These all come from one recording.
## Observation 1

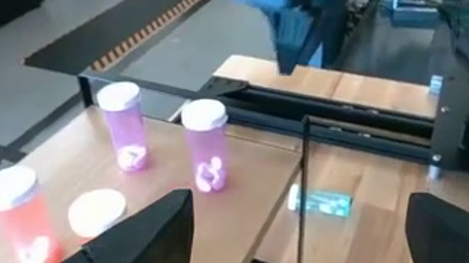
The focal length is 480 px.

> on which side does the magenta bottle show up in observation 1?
left
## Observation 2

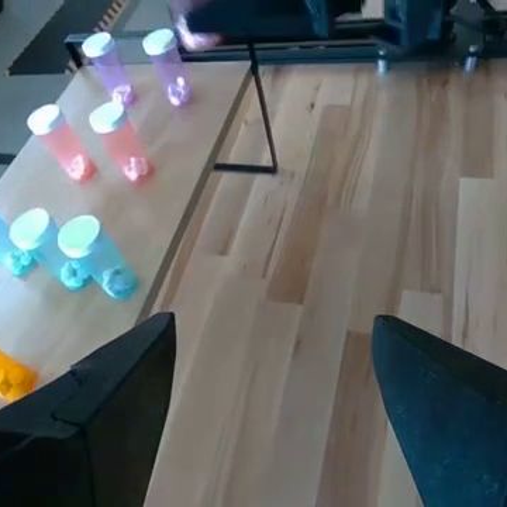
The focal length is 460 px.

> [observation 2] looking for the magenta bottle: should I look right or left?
left
